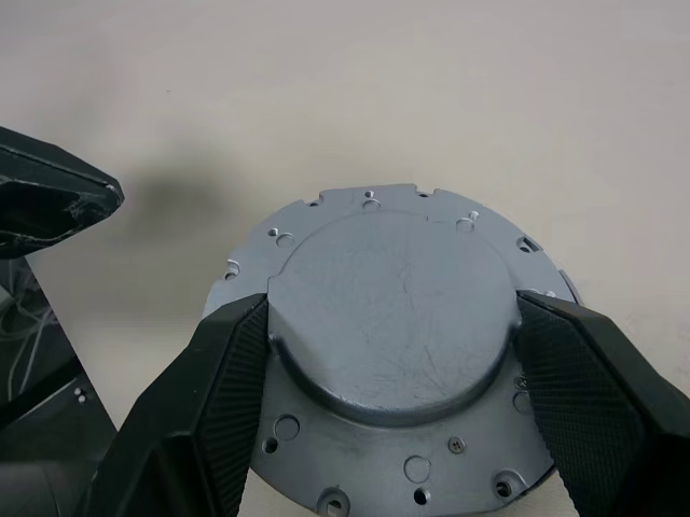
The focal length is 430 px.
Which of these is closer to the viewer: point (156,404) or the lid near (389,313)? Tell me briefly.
Point (156,404) is closer.
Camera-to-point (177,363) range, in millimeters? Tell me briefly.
I'd estimate 68 mm.
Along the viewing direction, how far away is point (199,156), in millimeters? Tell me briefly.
Roughly 207 mm.
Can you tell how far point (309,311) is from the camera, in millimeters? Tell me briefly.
I'd say 95 mm.
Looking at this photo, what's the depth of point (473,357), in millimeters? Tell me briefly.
The depth is 87 mm.
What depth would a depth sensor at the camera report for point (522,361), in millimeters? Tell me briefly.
It's about 92 mm away.
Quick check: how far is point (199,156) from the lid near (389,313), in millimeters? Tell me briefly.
151 mm or so.
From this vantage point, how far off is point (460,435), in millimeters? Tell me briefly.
Looks like 83 mm.
